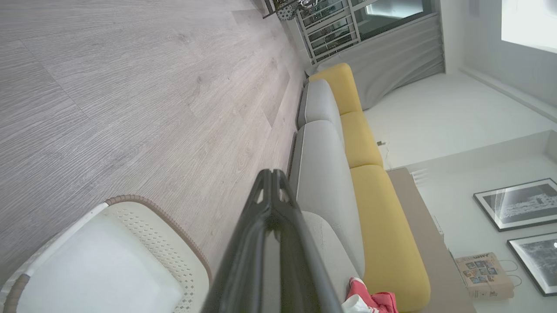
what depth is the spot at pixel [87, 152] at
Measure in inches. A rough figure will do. 17 in, roughly.
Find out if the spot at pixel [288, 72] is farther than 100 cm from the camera yes
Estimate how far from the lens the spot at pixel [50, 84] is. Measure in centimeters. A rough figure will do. Maybe 41 cm.
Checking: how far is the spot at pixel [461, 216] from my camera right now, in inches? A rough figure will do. 74 in from the camera.
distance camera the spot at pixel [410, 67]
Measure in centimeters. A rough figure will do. The spot at pixel [410, 67] sits about 338 cm away.
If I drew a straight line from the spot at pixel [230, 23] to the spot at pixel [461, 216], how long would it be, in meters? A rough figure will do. About 2.48 m.
